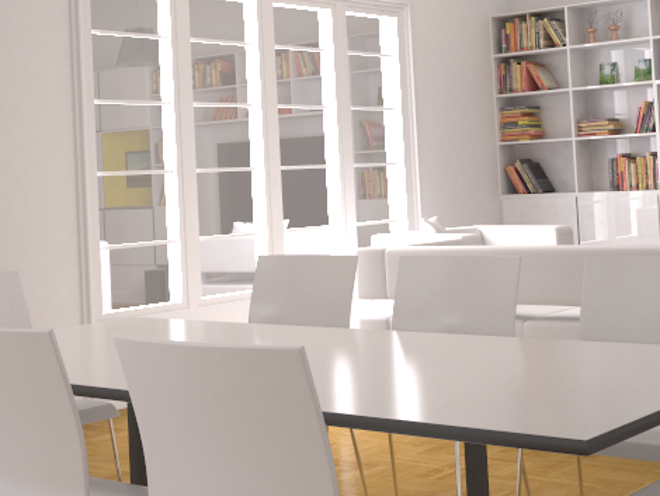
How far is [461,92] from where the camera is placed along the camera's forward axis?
9.82 m

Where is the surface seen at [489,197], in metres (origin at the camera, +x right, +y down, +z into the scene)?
(1.27, -0.41, 10.14)

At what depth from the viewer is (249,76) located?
25.8 feet

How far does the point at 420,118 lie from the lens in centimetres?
936

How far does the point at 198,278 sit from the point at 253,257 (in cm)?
57

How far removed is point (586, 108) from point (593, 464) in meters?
5.19

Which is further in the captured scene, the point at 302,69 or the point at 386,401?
the point at 302,69

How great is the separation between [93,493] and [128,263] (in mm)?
4040

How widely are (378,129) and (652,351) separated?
18.9 feet

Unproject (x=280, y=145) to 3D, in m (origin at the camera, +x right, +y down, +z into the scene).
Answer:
(-0.32, -0.67, 8.11)

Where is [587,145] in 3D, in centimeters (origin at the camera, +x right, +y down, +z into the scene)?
(203, -82, 1003)

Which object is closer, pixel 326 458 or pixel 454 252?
pixel 326 458

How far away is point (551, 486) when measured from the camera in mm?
4963

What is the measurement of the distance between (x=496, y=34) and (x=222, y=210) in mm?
3634

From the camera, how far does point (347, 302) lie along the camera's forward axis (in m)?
4.57

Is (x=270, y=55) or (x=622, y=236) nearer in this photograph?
(x=270, y=55)

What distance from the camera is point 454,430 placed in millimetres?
2489

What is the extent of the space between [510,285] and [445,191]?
17.9ft

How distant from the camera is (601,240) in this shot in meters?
9.78

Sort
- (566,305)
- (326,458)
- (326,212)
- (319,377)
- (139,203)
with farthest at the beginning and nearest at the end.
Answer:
(326,212)
(139,203)
(566,305)
(319,377)
(326,458)

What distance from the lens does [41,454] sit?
269 centimetres

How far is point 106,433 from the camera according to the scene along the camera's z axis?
246 inches

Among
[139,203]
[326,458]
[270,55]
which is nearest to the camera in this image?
[326,458]
